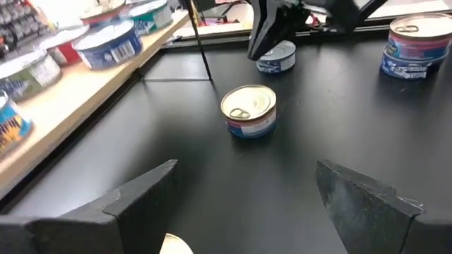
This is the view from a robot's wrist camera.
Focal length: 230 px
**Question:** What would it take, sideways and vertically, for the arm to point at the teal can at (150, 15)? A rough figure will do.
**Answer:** Left by 5 in; up by 4 in

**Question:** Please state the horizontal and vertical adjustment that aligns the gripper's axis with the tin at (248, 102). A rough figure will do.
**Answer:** Right by 1 in; down by 1 in

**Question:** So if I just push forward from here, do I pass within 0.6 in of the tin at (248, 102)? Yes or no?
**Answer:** No

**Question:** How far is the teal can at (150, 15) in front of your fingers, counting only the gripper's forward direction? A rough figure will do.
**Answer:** Approx. 12 in

